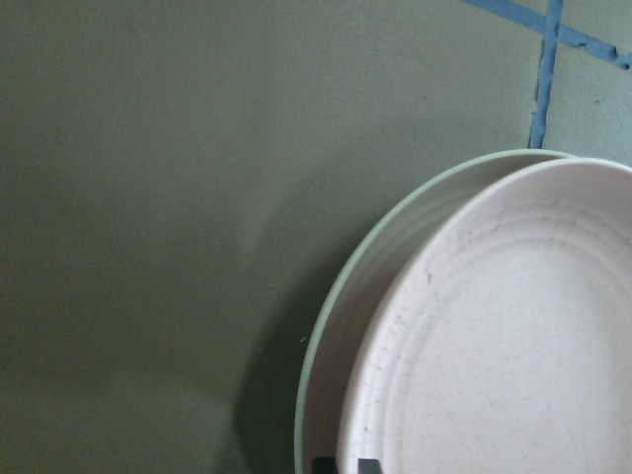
(1) How far away does the spot at <258, 403> sit from the point where this was shot, in mm?
Solution: Approximately 195 millimeters
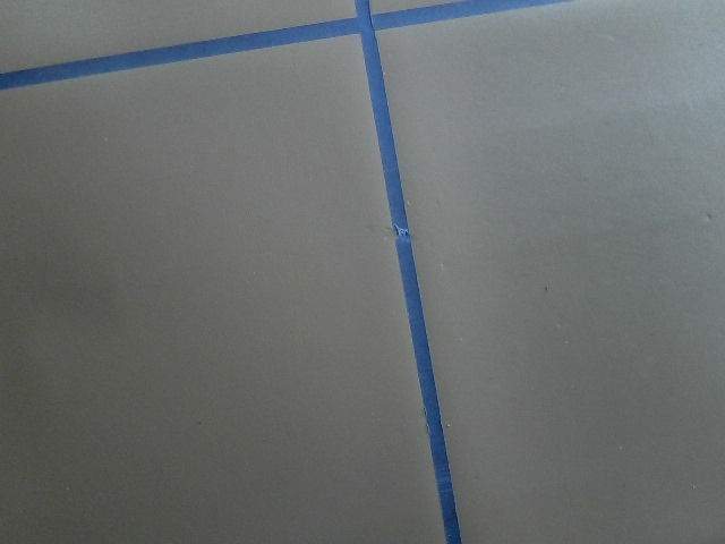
(2) How far away does the spot at <107, 222> sit from the point where this was shot, in mm?
Solution: Approximately 329 millimeters
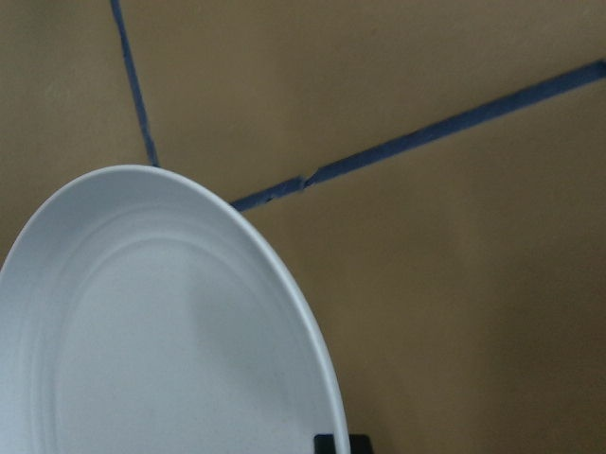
(3) How far away does the spot at <580, 143> sit from the point where this was shot, in mm?
Solution: Approximately 227 millimeters
